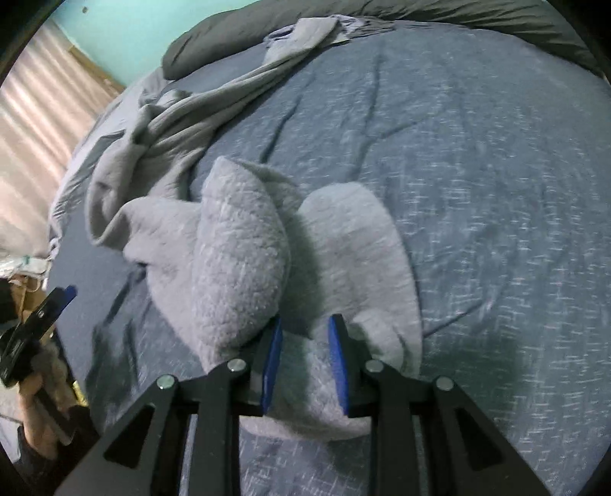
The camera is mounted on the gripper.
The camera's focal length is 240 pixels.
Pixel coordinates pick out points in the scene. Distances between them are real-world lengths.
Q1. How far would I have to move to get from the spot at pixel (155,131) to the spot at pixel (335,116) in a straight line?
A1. 8.9 inches

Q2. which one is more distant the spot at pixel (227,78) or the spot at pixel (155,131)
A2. The spot at pixel (227,78)

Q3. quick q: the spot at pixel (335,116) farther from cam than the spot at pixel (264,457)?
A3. Yes

